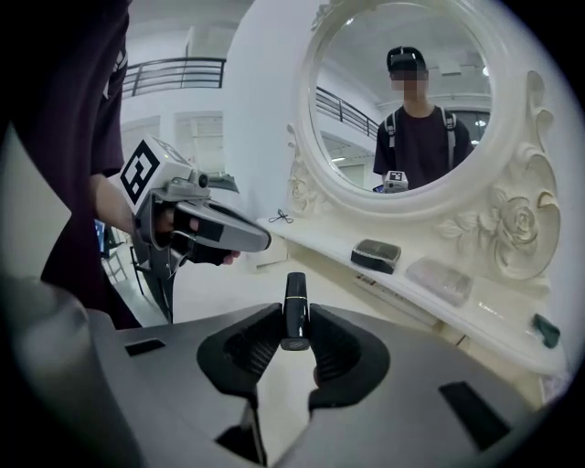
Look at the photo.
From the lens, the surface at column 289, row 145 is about 43.3 cm away.
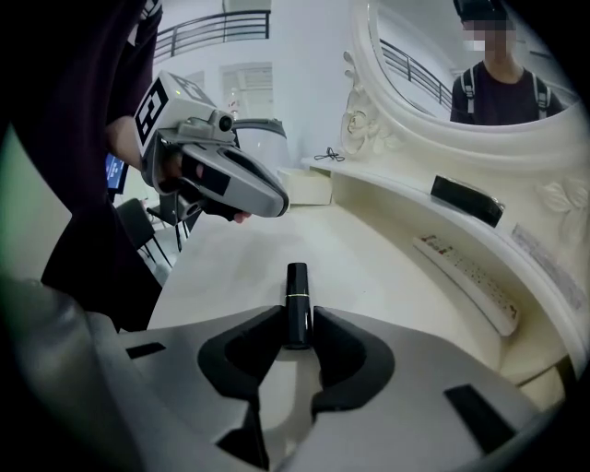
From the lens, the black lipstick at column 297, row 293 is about 12.1 cm away.
